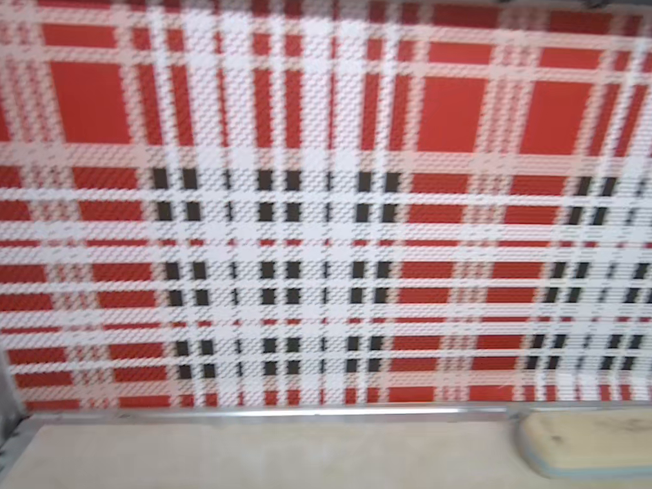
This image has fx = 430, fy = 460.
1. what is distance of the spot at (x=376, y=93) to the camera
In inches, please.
18.0 in
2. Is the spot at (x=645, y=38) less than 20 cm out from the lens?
Nope
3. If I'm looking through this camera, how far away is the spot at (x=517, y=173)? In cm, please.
49.7 cm
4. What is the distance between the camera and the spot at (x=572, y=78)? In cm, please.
46.2 cm
